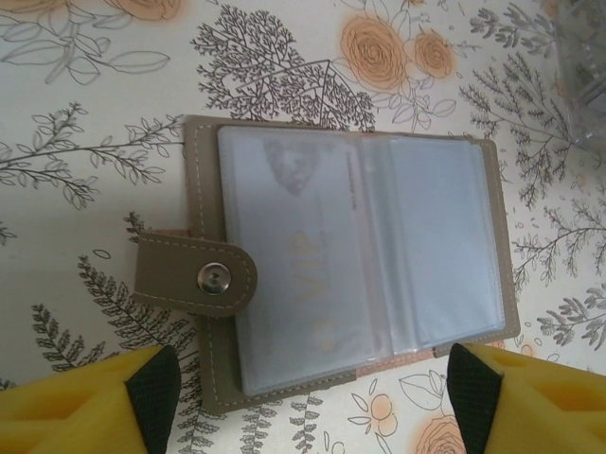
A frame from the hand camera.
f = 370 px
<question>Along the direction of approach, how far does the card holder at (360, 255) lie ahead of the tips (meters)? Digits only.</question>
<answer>0.061</answer>
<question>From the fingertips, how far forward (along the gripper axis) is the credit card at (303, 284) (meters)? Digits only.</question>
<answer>0.045</answer>
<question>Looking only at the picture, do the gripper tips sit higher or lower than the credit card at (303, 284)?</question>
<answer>lower</answer>
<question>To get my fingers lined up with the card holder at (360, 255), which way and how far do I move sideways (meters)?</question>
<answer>right: 0.020</answer>
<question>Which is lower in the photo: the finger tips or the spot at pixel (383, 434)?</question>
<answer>the spot at pixel (383, 434)</answer>
